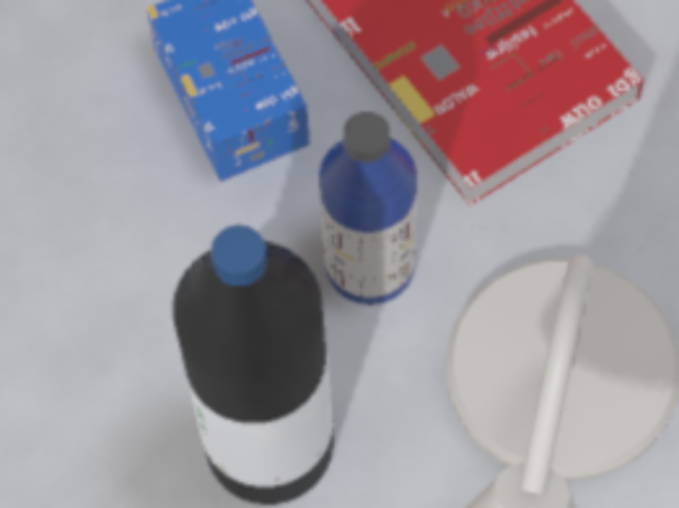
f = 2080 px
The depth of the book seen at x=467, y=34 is 153 cm.
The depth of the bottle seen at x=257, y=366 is 119 cm.
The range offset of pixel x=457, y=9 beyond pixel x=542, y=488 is 45 cm.
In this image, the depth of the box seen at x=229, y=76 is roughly 148 cm.
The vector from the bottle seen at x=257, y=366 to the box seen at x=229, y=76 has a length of 35 cm.
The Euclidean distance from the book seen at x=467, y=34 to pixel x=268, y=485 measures 38 cm.
